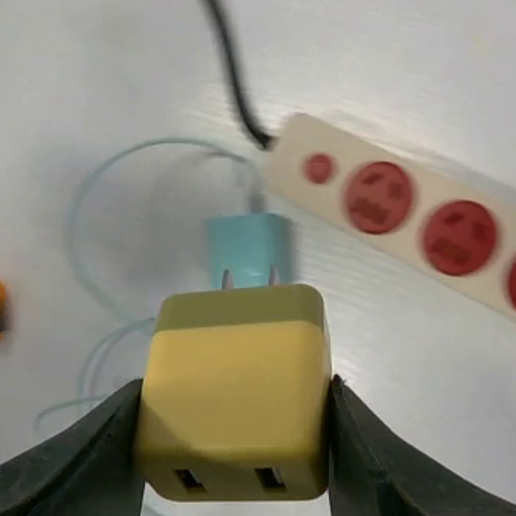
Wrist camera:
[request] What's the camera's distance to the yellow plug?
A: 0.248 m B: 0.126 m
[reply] B
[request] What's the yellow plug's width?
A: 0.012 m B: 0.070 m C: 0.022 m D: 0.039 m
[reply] D
